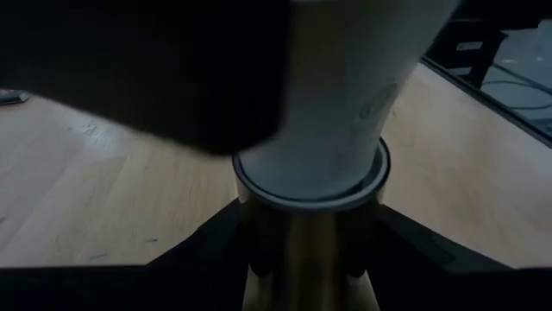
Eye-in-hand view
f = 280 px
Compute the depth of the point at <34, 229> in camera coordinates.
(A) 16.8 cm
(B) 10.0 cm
(A) 16.8 cm

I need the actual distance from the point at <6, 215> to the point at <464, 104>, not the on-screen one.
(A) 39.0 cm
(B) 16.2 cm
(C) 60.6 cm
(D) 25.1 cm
(A) 39.0 cm

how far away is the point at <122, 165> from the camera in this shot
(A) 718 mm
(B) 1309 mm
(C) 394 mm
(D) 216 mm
(D) 216 mm

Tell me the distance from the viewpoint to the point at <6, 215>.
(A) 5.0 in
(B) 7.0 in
(B) 7.0 in

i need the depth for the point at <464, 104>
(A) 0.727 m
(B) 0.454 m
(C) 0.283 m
(C) 0.283 m

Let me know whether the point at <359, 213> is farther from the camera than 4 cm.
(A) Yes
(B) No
(A) Yes

